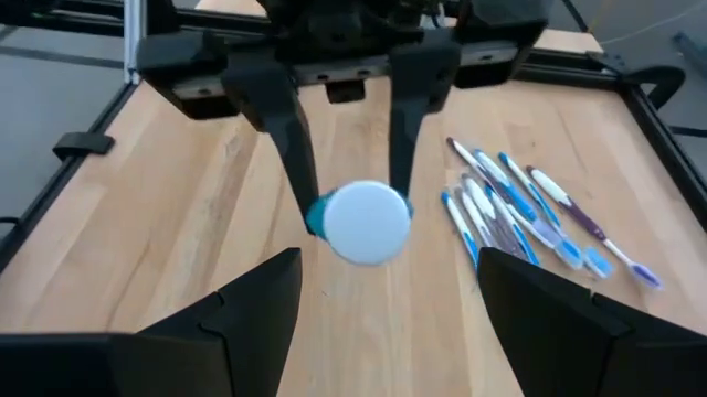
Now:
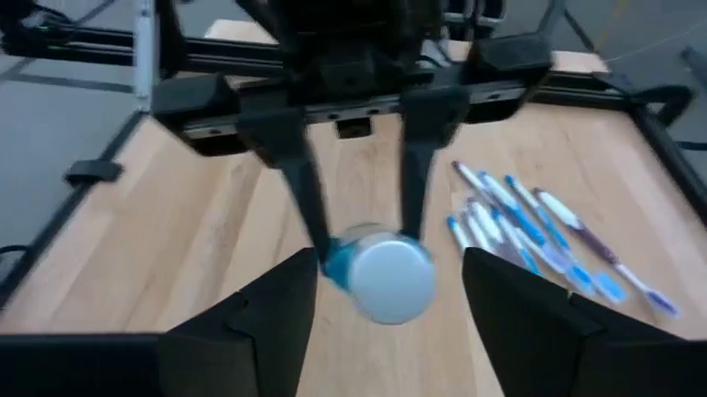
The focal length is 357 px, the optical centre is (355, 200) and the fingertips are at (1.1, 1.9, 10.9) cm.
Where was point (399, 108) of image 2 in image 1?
[388, 68]
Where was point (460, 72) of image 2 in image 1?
[450, 32]
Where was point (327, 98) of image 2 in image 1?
[316, 59]
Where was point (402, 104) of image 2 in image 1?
[391, 62]
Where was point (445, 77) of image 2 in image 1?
[435, 37]
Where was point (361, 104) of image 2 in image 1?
[350, 64]
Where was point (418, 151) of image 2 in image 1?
[406, 111]
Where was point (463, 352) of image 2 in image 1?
[455, 319]
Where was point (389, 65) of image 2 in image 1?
[377, 22]
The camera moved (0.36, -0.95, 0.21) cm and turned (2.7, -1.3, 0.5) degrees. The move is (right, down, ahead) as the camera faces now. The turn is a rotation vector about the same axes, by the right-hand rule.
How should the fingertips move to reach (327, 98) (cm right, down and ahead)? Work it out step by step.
Match in image 1: (316, 59)
Lens distortion: small
Without the rotation = (316, 59) rotated by (-2.7, 1.3, -0.5) degrees = (324, 79)
Parallax in y = 79 - 98 = -19 px
Pixels from centre = 79 - 200 = -121 px
Depth = (focal length * move down - pixels from centre * move ahead) / parallax = (357 * (-0.95) - (-121) * 0.21) / (-19) = (-339.15 - (-25.41)) / (-19) = -313.74 / (-19) = 16.5 cm
Right of the camera = (x - centre x) * depth / focal length = (327 - 355) * 16.5 / 357 = -1.3 cm
Down from the camera = (y - centre y) * depth / focal length = (98 - 200) * 16.5 / 357 = -4.7 cm
Offset = (right, down, depth) - fingertips = (-1.3, -4.7, 16.5) - (1.1, 1.9, 10.9) = (-2.4, -6.6, 5.6) cm
Is that point where the fingertips would close? no
